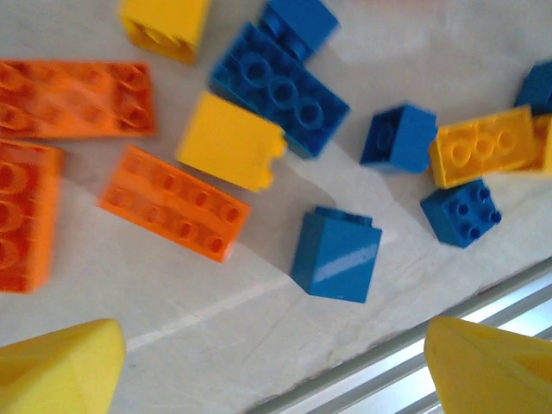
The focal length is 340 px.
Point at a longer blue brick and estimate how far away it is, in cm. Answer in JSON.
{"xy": [280, 91], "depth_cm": 16.2}
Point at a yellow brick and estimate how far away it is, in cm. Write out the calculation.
Position in the image: (228, 141)
Opposite edges: (188, 124), (272, 161)
Apparent size = sqrt((272 - 188)^2 + (161 - 124)^2) = 92 px
Actual size ≈ 3.9 cm
Distance from the camera = focal length * actual size / apparent size = 340 * 3.9 / 92 = 14.4 cm
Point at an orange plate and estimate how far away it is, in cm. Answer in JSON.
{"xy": [175, 203], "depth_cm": 15.5}
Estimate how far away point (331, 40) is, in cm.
18.7
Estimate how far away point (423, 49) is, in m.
0.20
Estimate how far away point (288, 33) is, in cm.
15.3
